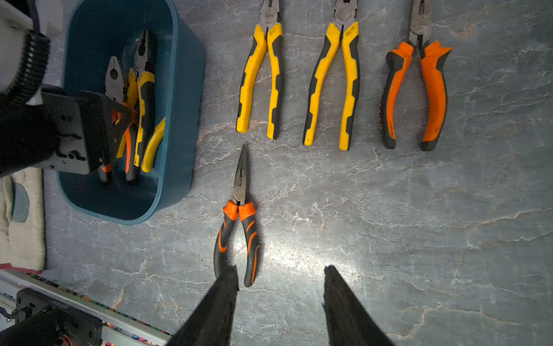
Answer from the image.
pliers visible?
yep
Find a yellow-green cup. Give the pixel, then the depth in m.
not in view
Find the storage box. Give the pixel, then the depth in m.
(183, 104), 0.222 m
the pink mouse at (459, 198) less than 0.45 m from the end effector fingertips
not in frame
